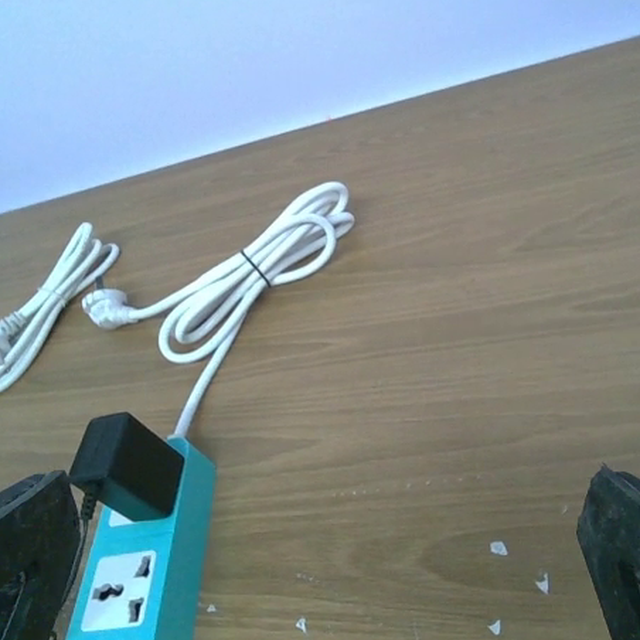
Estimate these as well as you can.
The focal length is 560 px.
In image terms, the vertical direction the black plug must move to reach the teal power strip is down.
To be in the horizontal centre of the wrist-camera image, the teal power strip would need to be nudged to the right.
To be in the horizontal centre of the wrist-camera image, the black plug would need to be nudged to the right.
